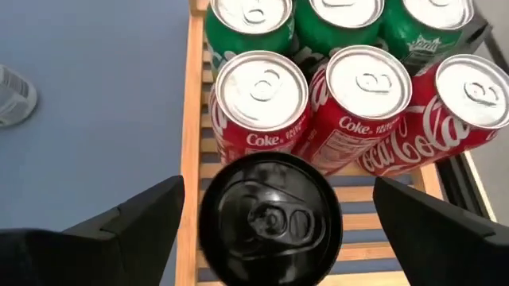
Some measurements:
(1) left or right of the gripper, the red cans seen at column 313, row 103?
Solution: right
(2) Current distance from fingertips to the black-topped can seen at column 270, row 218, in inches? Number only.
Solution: 0.6
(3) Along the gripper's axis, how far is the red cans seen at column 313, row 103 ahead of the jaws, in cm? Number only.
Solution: 7.1
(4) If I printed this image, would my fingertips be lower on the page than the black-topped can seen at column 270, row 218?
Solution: no
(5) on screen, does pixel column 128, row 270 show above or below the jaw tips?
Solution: below
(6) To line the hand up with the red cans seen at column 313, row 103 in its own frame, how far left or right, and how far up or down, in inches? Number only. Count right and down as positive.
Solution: [1.0, -0.8]
